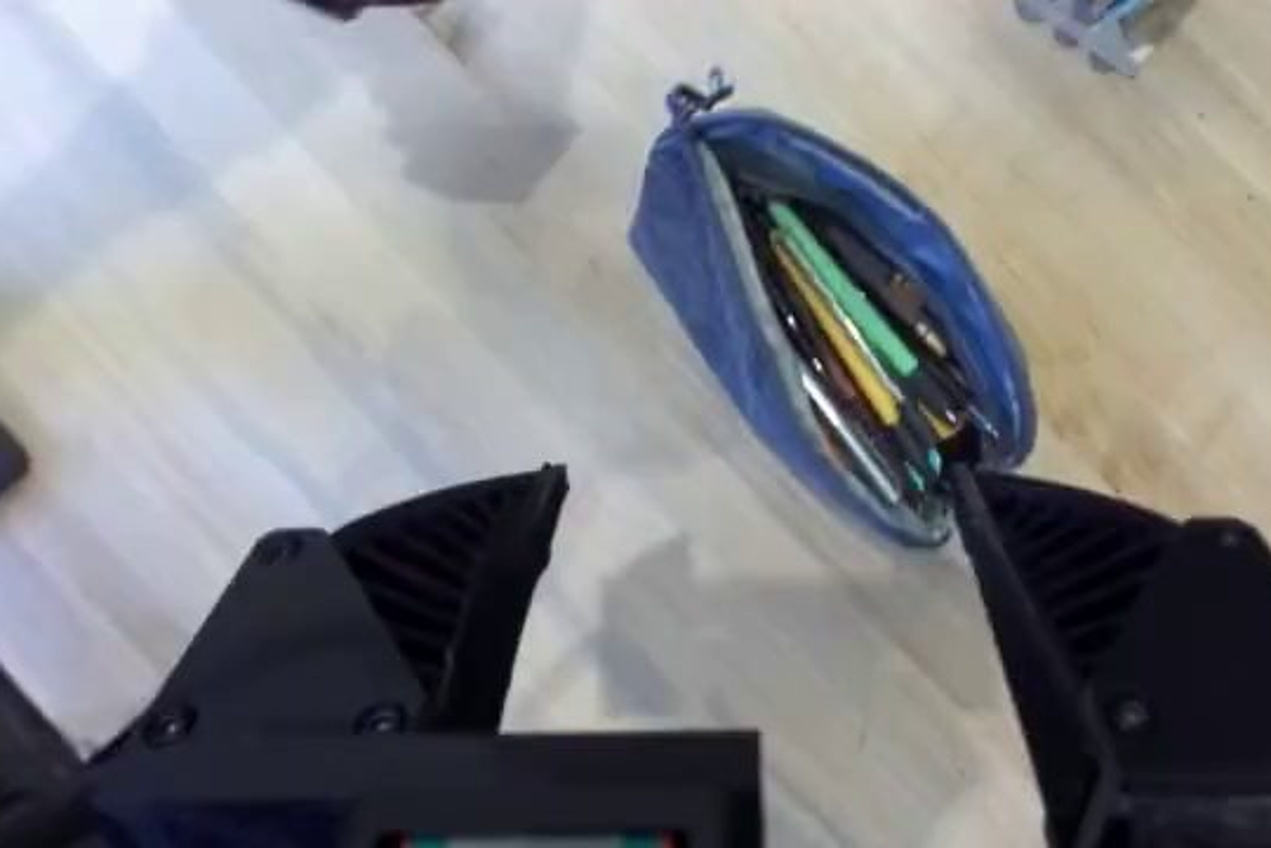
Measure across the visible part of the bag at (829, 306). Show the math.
Real size: about 19.6 cm
Opposite edges: (665, 128), (948, 434)
Apparent size = sqrt((948 - 665)^2 + (434 - 128)^2) = 417 px
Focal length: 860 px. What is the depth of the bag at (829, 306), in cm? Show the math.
Distance = focal length * real size / apparent size = 860 * 19.6 / 417 = 40.4 cm
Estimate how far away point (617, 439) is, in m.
0.443
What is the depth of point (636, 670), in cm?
42.9
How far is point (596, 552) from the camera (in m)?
0.435
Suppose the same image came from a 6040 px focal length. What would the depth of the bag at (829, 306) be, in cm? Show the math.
Distance = focal length * real size / apparent size = 6040 * 19.6 / 417 = 283.9 cm
